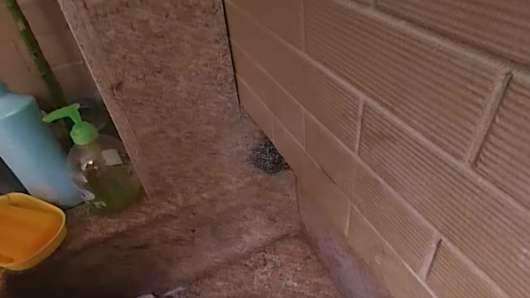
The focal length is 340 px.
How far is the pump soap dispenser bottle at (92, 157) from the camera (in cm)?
47.5
